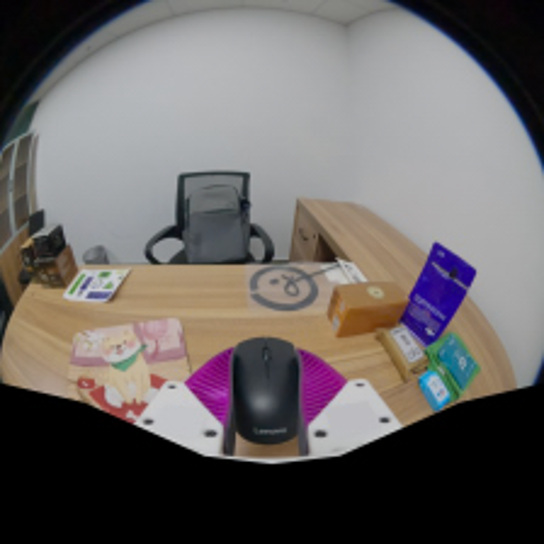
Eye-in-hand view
<question>What is the direct line distance between the point at (180, 377) and the point at (173, 163)? (Unit: inches)</question>
<answer>60.3 inches</answer>
<question>If I'm looking through this camera, how far away is the point at (180, 377)? (Unit: inches)</question>
<answer>10.7 inches</answer>
<question>For the log: distance between the point at (185, 154) and the point at (236, 256)? (Unit: inches)</question>
<answer>37.1 inches</answer>
<question>Identify the one closer to the camera: the point at (411, 406) or the point at (173, 163).</question>
<answer>the point at (411, 406)</answer>
<question>In this image, which is closer: the point at (236, 256) or the point at (219, 134)?</question>
<answer>the point at (236, 256)</answer>
<question>What is the Euclidean distance between the point at (219, 134) and the point at (411, 406)? (Unit: inches)</question>
<answer>66.5 inches</answer>
<question>Guess how far the point at (185, 154) is from the lens. (Unit: inches)</question>
<answer>50.8 inches</answer>
